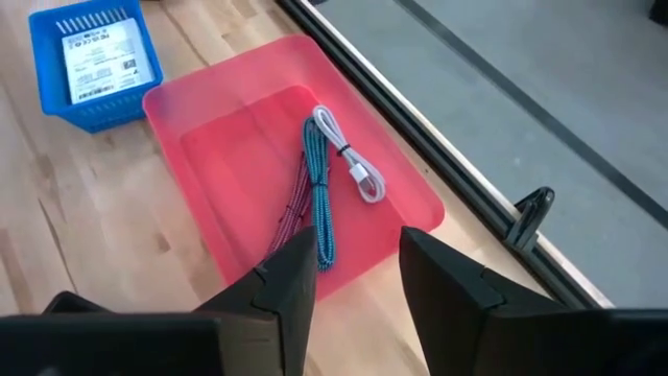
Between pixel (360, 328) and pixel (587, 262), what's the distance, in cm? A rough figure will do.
The distance is about 129 cm.
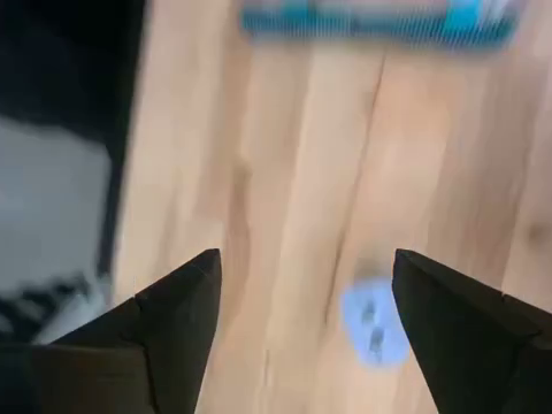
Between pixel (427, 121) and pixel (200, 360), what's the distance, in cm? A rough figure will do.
The distance is about 19 cm.
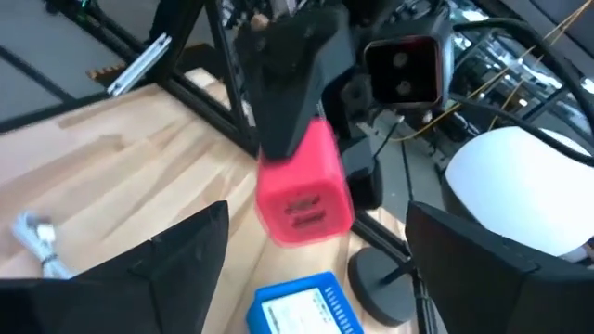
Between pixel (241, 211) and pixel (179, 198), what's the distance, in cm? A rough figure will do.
The distance is about 11 cm.
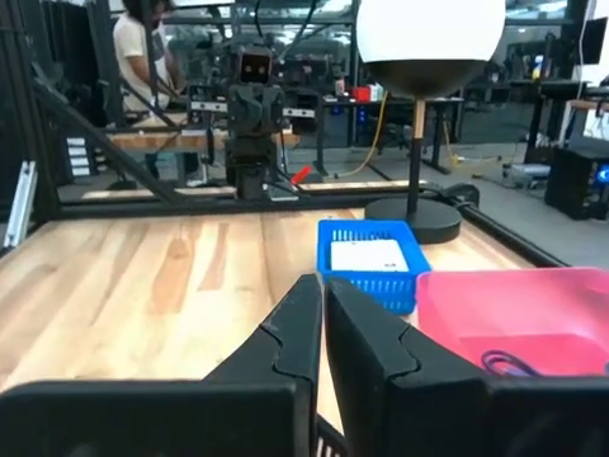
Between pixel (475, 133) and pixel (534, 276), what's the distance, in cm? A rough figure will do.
The distance is about 525 cm.
